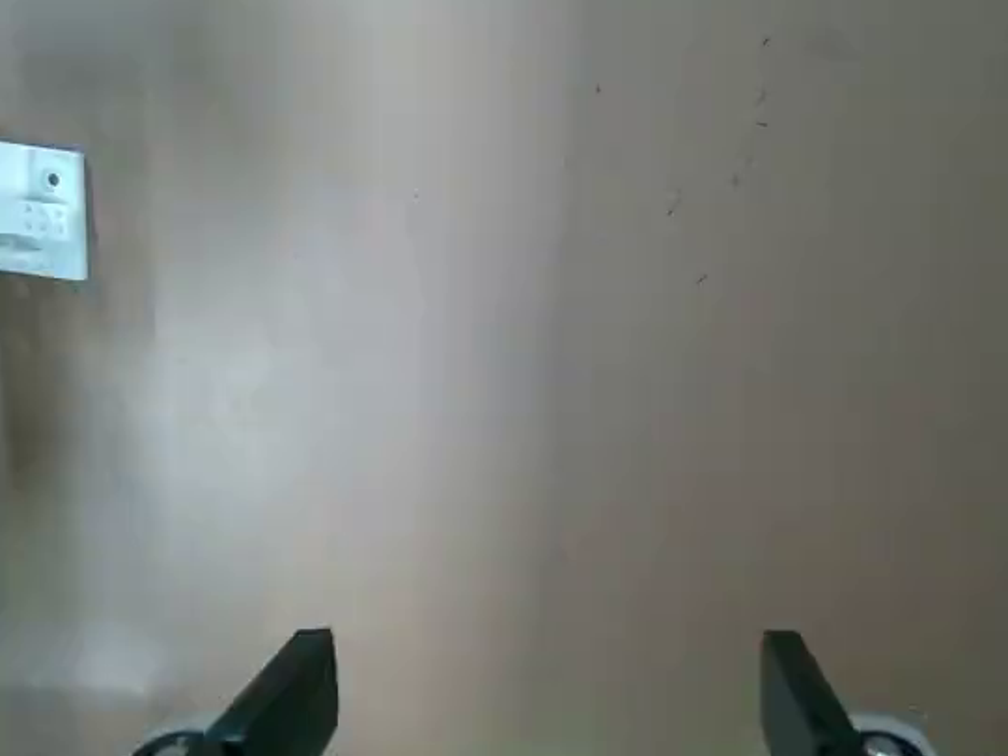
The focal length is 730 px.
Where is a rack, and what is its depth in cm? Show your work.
Pixel: (36, 236)
Edge pixels: (41, 277), (42, 146)
Apparent size = √((42 − 41)² + (277 − 146)²) = 131 px
Physical size ≈ 9.6 cm
Depth = focal length × physical size ÷ apparent size = 730 × 9.6 ÷ 131 = 53.5 cm
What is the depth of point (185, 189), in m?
0.555
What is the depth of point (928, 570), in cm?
58.6
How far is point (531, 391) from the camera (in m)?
0.574
